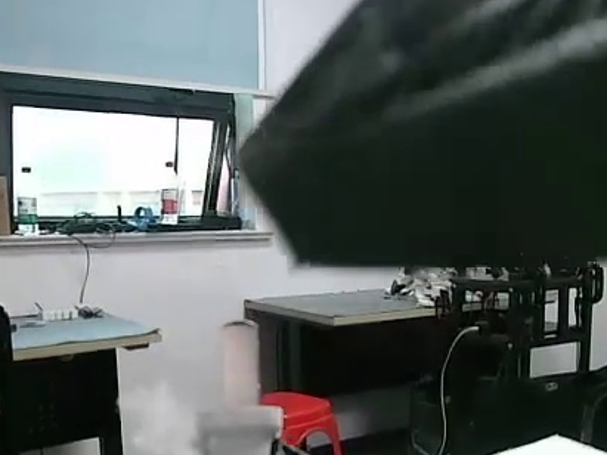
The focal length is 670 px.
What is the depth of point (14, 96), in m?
1.674
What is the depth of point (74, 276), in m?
1.711
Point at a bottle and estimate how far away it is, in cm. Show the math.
Pixel: (28, 197)
Edges: (27, 167), (27, 234)
Apparent size = 234 − 167 = 67 px
True size ≈ 17.1 cm
Depth = focal length × true size / apparent size = 670 × 17.1 / 67 = 171.0 cm
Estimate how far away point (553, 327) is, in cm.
146.8
